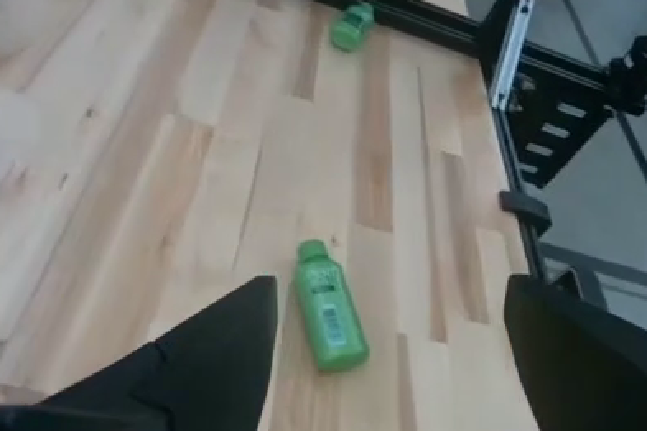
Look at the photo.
Input: Using top-left origin pixel coordinates, which of the cap seen at (311, 247) or the green mini bottle seen at (338, 344) has the maximum vertical coordinate? Answer in JSON.
Output: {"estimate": "the green mini bottle"}
Input: Cropping in from just one edge, from which edge, bottom or top, would the green mini bottle seen at (338, 344) survive longer than the cap seen at (311, 247)? Answer in JSON.
Output: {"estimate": "top"}
